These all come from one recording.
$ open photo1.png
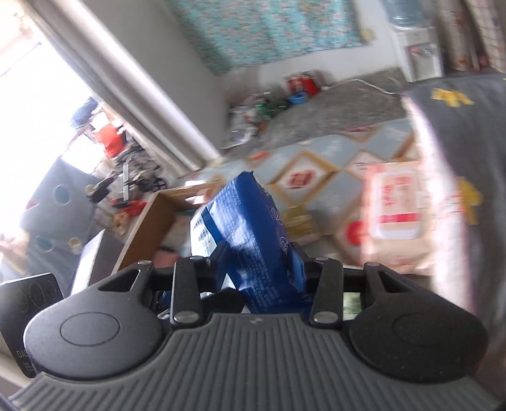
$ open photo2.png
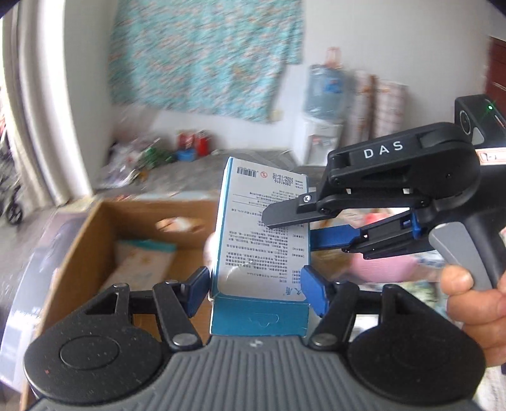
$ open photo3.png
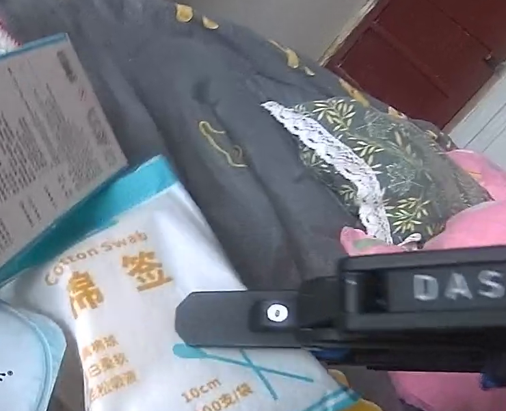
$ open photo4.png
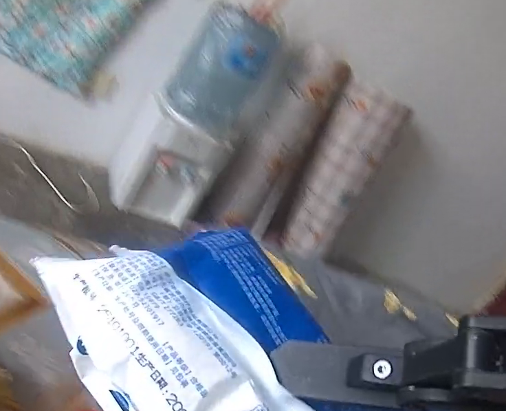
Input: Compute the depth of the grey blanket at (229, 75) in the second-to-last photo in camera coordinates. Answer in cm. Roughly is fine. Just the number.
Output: 54
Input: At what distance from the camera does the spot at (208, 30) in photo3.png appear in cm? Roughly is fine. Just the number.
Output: 58
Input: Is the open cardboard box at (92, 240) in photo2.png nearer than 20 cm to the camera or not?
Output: nope
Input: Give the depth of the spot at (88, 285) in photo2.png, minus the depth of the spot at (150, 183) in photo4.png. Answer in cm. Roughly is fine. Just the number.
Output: -140
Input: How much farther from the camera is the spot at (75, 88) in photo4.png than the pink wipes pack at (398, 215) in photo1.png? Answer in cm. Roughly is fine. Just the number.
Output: 140
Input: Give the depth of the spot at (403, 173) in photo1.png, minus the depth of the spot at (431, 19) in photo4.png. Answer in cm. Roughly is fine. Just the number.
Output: -152
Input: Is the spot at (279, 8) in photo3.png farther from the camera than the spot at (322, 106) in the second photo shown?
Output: yep
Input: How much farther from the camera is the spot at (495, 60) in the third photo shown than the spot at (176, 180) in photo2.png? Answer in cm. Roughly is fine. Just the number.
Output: 65
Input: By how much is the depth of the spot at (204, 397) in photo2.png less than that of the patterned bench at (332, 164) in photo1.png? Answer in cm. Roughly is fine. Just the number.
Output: 45
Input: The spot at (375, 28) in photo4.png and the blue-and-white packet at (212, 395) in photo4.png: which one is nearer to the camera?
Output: blue-and-white packet at (212, 395) in photo4.png
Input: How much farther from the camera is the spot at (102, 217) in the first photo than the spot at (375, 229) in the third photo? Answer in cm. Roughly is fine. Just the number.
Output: 189
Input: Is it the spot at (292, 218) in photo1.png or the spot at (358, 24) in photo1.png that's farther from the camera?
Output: spot at (358, 24) in photo1.png
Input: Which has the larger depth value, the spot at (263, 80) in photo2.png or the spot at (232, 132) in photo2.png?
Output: spot at (232, 132) in photo2.png
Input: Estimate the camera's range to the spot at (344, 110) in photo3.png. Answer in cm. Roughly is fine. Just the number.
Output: 51
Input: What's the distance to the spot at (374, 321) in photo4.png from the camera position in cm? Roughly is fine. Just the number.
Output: 69
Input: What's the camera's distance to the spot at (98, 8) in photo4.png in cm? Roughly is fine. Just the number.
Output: 157
